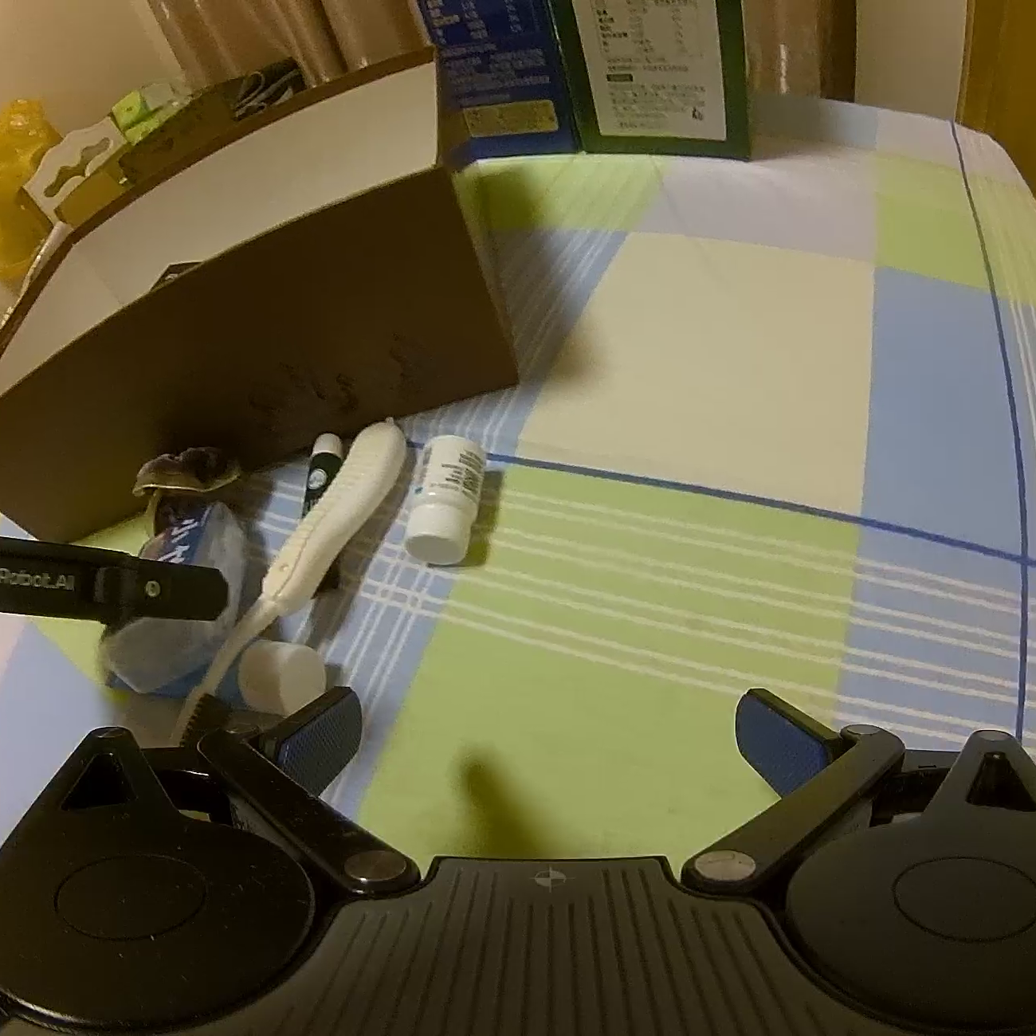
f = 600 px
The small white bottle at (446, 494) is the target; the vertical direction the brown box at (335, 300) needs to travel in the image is down.
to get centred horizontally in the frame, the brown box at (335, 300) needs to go right.
